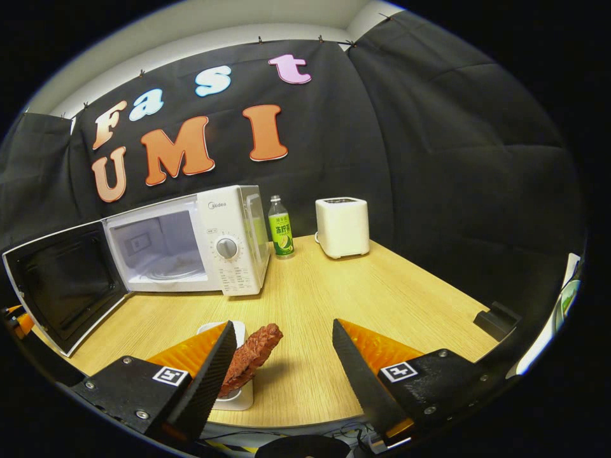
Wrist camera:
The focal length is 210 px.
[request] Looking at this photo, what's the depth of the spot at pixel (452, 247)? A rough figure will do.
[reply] 65 centimeters
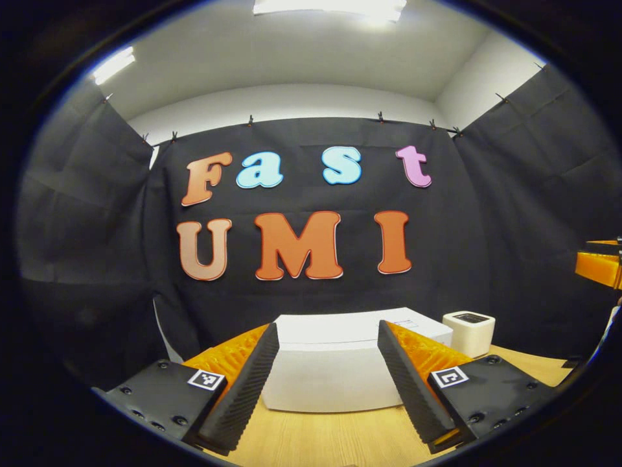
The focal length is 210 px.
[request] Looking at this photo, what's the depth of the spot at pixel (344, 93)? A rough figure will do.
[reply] 184 centimeters
